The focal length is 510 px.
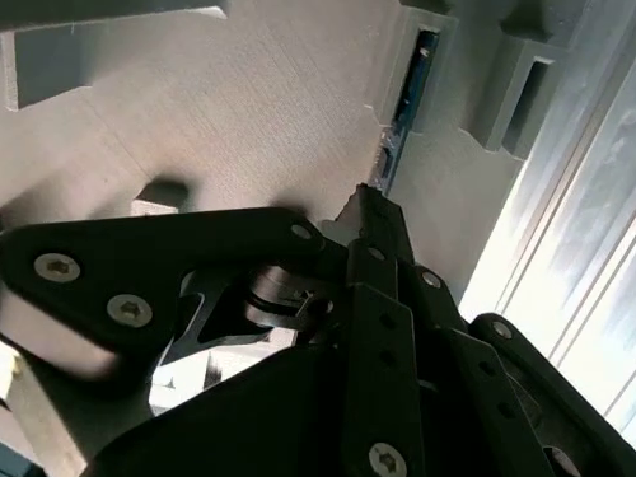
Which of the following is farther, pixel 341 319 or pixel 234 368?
pixel 234 368

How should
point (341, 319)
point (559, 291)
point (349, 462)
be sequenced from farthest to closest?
point (559, 291)
point (341, 319)
point (349, 462)

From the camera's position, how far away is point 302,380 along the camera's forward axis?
8.2cm

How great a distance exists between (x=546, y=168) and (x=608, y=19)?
0.178ft

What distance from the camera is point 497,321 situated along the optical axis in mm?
125

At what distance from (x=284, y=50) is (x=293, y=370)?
12.5cm

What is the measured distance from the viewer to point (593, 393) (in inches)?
9.64

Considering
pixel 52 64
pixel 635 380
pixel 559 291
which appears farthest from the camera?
pixel 635 380

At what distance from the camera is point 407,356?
0.289 feet

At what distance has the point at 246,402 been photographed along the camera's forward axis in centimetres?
7.4

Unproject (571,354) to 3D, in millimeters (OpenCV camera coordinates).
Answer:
(122, 55, 234)

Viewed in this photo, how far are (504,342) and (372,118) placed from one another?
0.098 meters

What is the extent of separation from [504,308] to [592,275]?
40mm

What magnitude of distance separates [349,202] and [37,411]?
0.112 metres

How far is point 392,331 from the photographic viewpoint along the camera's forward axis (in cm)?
9.3

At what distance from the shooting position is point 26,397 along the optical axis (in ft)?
0.251

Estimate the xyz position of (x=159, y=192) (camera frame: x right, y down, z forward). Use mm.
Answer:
(-60, -17, 194)

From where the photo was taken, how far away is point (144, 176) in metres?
0.196

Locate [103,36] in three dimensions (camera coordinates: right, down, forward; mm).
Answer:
(-72, -68, 173)

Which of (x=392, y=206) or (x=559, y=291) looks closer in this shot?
(x=392, y=206)

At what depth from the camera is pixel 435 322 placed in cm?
11.0

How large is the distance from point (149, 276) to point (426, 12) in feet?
0.360

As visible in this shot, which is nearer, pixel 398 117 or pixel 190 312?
pixel 190 312
